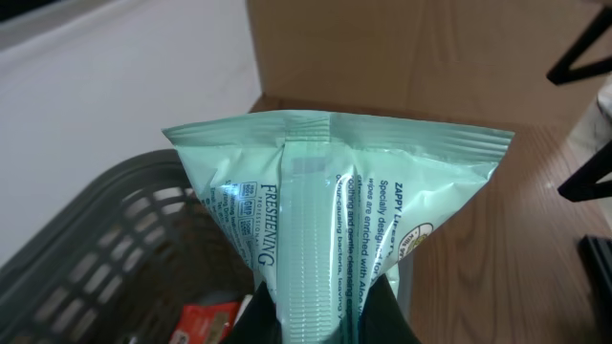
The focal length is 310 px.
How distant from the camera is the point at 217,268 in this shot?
1.404ft

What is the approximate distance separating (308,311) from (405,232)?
2.9 centimetres

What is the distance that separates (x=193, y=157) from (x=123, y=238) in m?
0.298

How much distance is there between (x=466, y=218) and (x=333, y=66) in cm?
47.4

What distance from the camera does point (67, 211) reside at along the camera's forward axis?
11.25 inches

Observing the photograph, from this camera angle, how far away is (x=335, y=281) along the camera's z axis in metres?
0.073

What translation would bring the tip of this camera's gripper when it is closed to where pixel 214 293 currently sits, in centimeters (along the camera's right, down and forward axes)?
(-13.2, 13.9, 34.6)

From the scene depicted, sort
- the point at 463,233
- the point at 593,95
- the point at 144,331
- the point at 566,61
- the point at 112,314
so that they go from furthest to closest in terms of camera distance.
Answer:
the point at 593,95 > the point at 463,233 > the point at 144,331 > the point at 112,314 > the point at 566,61

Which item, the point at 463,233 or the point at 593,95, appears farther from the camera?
the point at 593,95

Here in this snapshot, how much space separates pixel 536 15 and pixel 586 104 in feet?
0.869

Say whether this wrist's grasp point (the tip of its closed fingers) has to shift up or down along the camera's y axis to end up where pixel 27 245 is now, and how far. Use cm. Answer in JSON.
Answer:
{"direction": "down", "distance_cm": 2.8}

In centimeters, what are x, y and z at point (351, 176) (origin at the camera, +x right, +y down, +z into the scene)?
(1.1, 0.1, 7.7)

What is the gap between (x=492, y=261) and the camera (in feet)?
1.715

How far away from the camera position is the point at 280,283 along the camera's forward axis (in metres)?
0.073

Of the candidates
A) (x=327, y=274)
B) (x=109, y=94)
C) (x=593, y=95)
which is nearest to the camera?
(x=327, y=274)

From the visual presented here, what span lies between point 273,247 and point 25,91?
1.370 feet

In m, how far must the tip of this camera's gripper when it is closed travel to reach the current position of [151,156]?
0.291

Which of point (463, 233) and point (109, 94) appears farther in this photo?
point (463, 233)

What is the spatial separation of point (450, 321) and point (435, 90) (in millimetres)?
543

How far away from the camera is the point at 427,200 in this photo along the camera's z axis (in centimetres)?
7.5

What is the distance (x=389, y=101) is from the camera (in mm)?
825

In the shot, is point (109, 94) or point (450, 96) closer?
point (109, 94)

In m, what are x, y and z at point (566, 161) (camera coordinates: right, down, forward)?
(0.575, -0.026, 0.682)

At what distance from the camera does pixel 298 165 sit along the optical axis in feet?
0.256

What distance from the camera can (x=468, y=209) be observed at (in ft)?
1.977

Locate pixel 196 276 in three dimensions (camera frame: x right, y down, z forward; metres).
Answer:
(-0.154, 0.144, 0.426)

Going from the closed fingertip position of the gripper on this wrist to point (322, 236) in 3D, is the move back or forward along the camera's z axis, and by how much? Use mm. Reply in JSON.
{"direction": "back", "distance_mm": 21}
